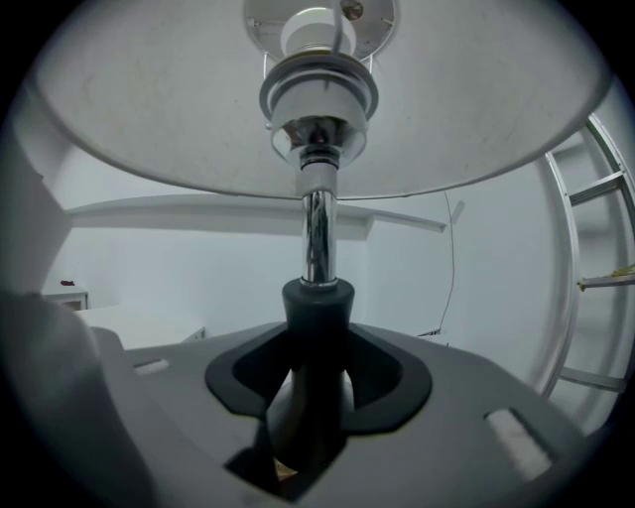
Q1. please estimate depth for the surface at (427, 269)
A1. It's about 89.2 cm away.

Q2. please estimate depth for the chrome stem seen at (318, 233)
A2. It's about 7.6 cm away.

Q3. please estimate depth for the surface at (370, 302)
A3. It's about 84.9 cm away.

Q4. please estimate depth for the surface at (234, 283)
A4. It's about 71.6 cm away.

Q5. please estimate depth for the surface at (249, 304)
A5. It's about 72.2 cm away.

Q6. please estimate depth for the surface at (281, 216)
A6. It's about 79.9 cm away.

